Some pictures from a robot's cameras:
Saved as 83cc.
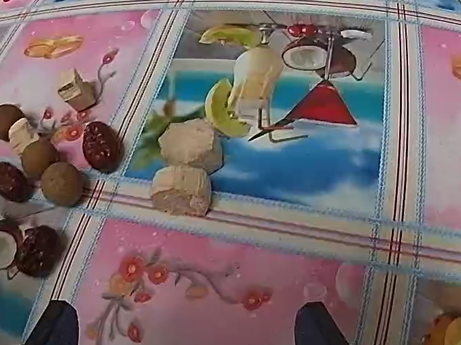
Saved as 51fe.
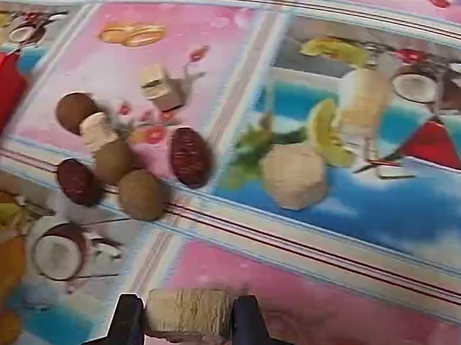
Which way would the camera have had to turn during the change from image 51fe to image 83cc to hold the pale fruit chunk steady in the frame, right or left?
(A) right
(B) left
(B)
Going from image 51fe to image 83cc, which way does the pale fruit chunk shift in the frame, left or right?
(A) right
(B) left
(B)
